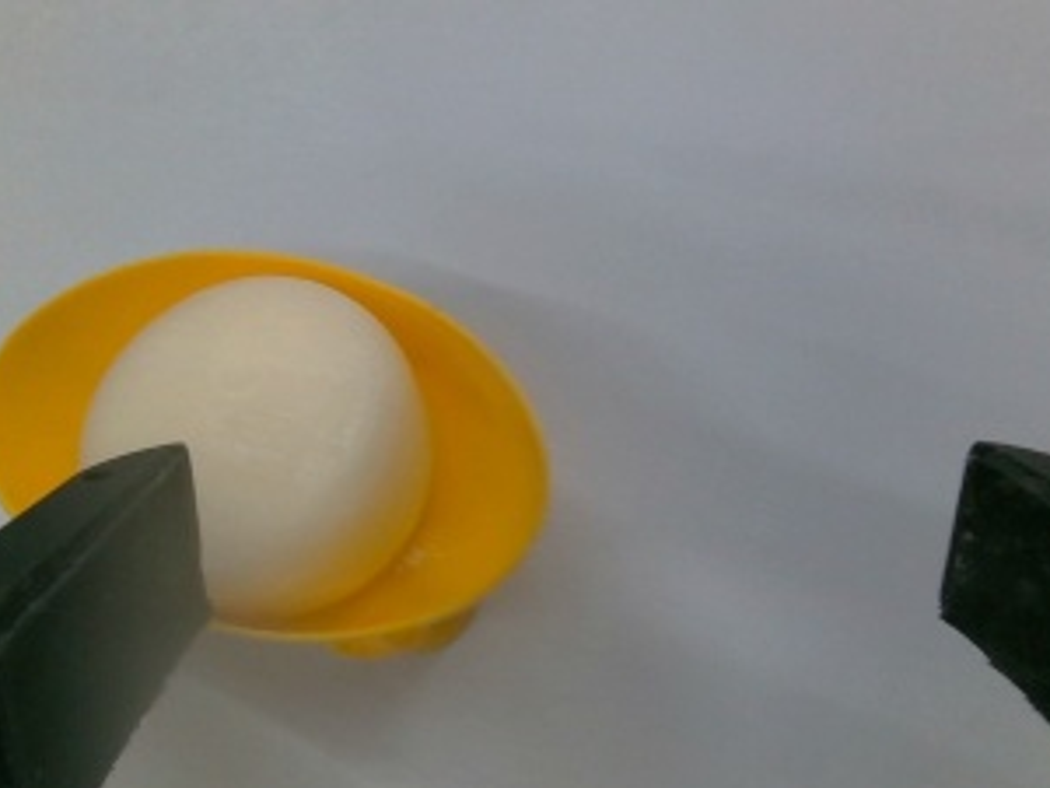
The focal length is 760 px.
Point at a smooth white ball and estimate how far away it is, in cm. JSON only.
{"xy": [267, 376], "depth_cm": 14.9}
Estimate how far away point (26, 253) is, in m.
0.260
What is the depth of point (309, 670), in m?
0.184
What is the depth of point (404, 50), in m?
0.266
